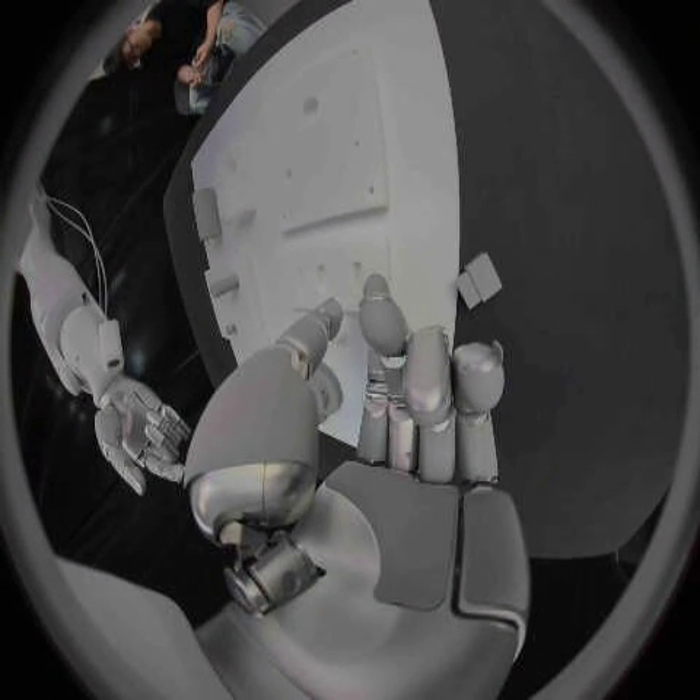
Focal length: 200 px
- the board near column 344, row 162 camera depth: 13 centimeters
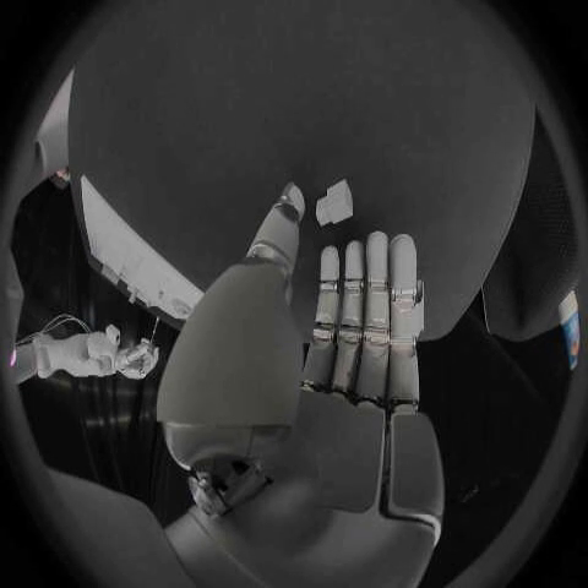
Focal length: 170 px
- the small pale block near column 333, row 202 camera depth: 11 centimeters
